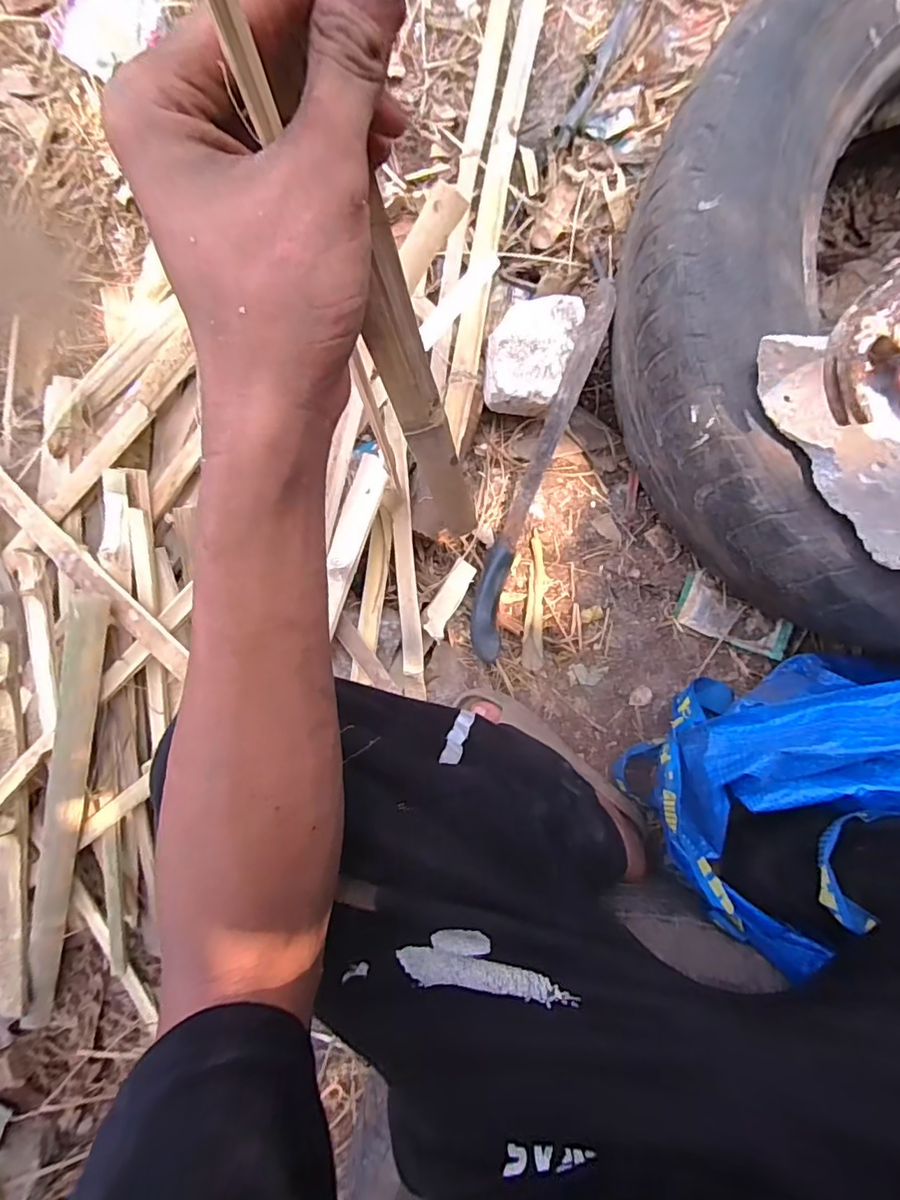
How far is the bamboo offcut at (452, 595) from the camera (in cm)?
62.0
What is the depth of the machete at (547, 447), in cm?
58.1
